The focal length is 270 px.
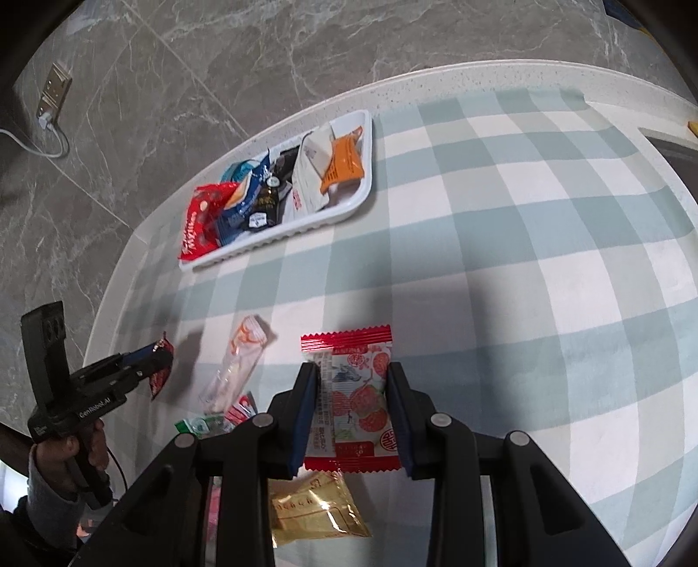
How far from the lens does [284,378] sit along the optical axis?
0.191 metres

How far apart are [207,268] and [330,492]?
0.303 m

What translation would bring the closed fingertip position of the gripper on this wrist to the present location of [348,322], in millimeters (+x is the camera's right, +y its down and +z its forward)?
(-2, -21, 60)

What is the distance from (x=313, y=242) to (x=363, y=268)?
6.4cm

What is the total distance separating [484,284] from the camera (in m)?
0.157

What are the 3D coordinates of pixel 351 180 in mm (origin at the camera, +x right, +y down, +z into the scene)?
(1, -105, 217)

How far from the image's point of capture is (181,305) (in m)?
0.310

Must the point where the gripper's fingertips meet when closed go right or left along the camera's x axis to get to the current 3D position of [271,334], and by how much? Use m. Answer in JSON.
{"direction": "left", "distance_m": 0.067}

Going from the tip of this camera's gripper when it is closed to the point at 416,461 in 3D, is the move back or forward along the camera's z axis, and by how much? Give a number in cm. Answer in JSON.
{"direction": "back", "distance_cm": 6.6}

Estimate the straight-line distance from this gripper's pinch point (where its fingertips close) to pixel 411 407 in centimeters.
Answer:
5.0

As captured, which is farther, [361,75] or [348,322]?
[361,75]

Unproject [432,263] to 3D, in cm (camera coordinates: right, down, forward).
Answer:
(5.8, -2.6, 18.0)

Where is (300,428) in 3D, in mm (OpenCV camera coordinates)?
(-16, 41, 79)

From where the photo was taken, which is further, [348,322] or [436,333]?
[348,322]

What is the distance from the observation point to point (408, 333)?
166mm

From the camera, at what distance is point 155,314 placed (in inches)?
13.58

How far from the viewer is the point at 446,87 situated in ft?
0.795

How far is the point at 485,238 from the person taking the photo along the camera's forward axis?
170mm

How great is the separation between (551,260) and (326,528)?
0.216 metres

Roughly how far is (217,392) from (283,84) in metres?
0.374

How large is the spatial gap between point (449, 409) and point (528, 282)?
0.093 meters

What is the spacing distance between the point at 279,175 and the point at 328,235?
12.5 cm

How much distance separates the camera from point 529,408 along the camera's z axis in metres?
0.113

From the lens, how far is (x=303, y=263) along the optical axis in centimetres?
23.6

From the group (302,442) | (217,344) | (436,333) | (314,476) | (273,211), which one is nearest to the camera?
(302,442)

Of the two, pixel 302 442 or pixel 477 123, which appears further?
pixel 477 123

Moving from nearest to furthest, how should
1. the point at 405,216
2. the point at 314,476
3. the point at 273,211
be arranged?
the point at 314,476, the point at 405,216, the point at 273,211
